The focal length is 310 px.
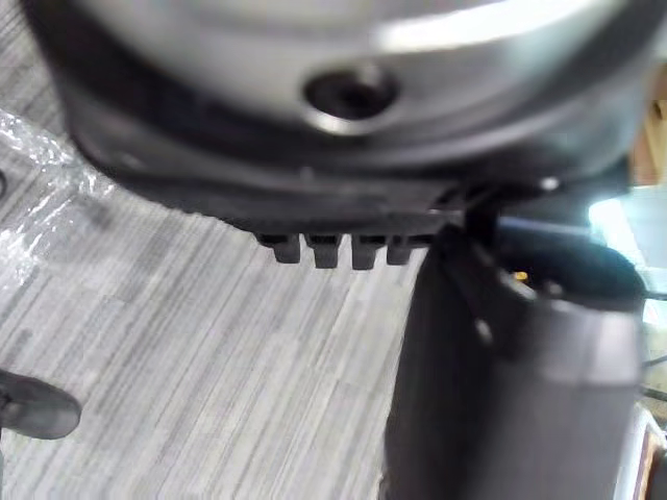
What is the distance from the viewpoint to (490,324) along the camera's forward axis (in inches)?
1.81

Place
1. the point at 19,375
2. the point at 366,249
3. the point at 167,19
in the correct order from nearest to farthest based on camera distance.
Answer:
the point at 167,19
the point at 366,249
the point at 19,375

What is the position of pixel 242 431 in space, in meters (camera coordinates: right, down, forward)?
(-0.203, 0.319, 0.603)

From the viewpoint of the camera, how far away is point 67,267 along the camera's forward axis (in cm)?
52.0

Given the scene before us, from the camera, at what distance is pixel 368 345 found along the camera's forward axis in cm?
73.1

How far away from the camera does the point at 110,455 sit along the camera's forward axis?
0.514 m

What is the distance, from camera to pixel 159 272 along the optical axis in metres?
0.574

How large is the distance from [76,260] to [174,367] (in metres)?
0.244

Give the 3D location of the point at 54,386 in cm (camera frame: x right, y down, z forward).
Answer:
(-45.9, 18.9, 48.3)

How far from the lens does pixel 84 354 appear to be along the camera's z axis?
51.5cm

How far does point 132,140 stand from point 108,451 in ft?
2.215

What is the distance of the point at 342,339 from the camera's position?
706 millimetres

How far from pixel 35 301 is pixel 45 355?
8.9cm

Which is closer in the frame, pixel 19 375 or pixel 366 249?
pixel 366 249

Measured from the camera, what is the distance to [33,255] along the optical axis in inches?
19.84

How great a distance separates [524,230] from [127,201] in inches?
26.36

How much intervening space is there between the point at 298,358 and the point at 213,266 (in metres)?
0.259

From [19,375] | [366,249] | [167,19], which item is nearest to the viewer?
[167,19]

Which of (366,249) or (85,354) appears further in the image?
(85,354)

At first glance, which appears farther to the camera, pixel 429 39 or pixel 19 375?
pixel 19 375

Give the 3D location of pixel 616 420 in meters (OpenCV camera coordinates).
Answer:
(0.037, 0.021, 0.042)

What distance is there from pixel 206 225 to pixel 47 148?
26.0 cm

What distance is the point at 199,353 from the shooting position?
0.585m
